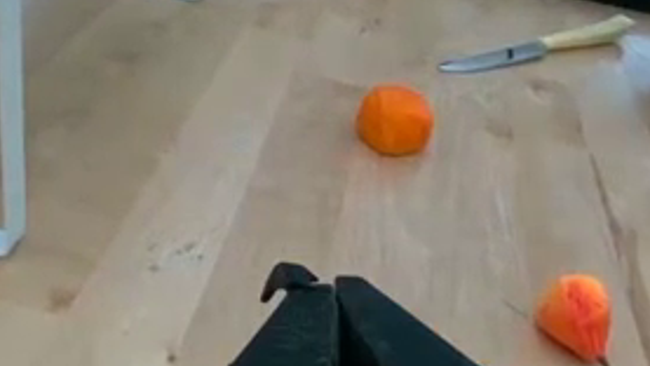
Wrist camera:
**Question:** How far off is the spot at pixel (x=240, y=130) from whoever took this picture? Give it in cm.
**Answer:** About 41.8 centimeters.

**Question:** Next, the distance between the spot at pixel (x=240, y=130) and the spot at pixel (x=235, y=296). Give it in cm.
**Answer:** About 13.1 centimeters.

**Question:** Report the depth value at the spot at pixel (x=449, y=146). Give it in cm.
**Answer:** About 44.9 centimeters.

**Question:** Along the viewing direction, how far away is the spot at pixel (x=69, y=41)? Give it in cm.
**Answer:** About 46.7 centimeters.

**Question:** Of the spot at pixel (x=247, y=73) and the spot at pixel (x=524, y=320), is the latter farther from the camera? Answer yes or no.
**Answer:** No.

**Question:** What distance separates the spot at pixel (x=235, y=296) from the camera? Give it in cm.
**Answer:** About 31.2 centimeters.

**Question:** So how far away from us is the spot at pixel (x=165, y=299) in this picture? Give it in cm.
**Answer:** About 30.2 centimeters.

